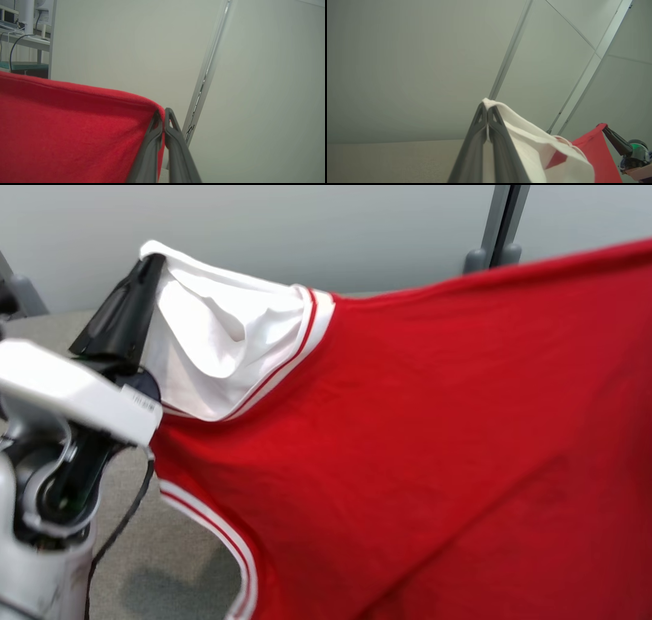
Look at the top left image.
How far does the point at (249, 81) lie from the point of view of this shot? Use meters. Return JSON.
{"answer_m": 0.630}
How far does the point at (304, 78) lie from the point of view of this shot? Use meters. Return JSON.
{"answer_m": 0.565}
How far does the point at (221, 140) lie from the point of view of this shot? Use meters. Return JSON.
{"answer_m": 0.697}
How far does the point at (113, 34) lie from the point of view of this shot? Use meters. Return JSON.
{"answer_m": 0.718}
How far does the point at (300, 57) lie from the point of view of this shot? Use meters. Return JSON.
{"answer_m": 0.549}
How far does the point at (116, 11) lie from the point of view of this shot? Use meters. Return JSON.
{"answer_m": 0.706}
